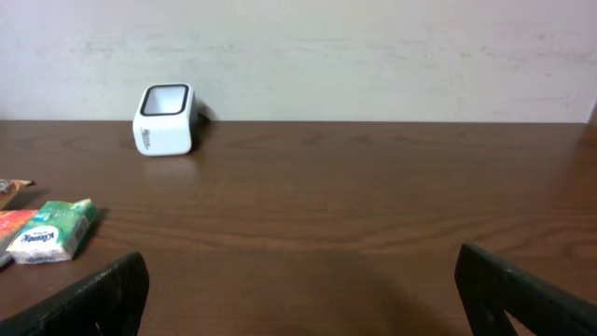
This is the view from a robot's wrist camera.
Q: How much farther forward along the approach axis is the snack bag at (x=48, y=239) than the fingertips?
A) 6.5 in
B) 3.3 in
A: A) 6.5 in
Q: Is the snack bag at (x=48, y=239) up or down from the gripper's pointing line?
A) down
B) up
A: A) down
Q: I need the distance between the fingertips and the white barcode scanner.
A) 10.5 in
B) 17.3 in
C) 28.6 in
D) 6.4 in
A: B) 17.3 in
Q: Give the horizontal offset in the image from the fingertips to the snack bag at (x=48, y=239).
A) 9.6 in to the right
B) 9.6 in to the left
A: B) 9.6 in to the left
